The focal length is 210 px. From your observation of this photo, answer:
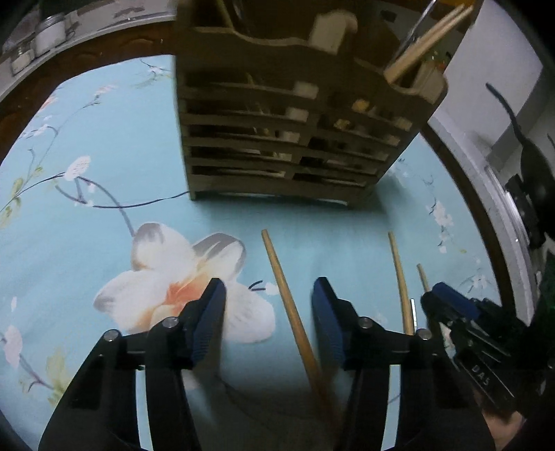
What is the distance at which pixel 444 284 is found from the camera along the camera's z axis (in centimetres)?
14.7

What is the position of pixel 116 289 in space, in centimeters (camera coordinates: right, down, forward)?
(-9.4, 3.9, 10.6)

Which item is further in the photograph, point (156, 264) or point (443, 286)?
point (443, 286)

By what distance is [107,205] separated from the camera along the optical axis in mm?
131

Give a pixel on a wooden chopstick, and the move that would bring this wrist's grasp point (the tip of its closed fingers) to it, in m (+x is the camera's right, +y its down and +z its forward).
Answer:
(290, 305), offset (0.015, 0.014, -0.003)

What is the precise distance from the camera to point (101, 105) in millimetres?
189

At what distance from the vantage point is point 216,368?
0.328 feet

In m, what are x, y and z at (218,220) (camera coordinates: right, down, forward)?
(-0.034, -0.005, 0.146)

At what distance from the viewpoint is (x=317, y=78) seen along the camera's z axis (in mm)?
78

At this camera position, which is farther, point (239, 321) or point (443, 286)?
point (443, 286)

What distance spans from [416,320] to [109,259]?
0.242 m

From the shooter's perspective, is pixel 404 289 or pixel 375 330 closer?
pixel 375 330

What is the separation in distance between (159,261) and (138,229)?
1.16 inches

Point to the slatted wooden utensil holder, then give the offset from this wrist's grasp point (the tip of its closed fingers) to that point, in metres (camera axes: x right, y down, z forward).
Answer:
[295, 115], offset (0.015, -0.092, -0.033)

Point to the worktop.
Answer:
(87, 215)

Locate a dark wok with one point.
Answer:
(534, 167)

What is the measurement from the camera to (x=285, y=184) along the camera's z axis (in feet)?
0.483

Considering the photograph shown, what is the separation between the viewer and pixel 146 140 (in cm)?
17.0

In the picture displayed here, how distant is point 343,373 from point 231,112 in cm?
16.8

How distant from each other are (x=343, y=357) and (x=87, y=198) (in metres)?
0.200

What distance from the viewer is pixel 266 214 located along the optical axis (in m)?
0.157
